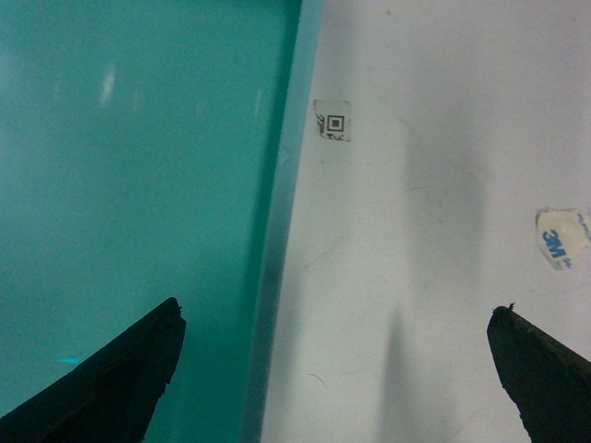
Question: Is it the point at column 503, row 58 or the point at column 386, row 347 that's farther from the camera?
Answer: The point at column 503, row 58, by depth.

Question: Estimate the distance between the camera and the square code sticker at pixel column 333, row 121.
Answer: About 182 millimeters from the camera.

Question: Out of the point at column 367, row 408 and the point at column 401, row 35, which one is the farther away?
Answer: The point at column 401, row 35 is deeper.

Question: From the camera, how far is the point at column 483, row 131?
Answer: Around 177 millimeters.

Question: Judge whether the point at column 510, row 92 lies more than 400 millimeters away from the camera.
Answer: No

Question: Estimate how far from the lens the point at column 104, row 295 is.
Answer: Roughly 162 millimeters.

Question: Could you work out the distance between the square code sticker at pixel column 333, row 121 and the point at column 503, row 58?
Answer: Close to 91 millimeters.

